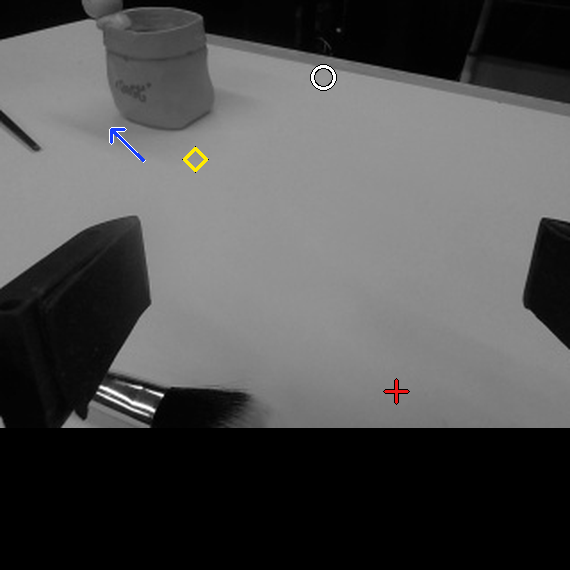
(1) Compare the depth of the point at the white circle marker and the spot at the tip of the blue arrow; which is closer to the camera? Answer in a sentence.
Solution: The closer one is the spot at the tip of the blue arrow.
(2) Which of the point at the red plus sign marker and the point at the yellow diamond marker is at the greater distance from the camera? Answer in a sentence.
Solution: The farther one is the point at the yellow diamond marker.
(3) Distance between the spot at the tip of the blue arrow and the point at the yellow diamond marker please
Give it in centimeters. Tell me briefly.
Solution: 9.2 cm or so.
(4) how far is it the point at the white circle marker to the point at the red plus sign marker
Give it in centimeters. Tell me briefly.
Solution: Roughly 34.1 cm.
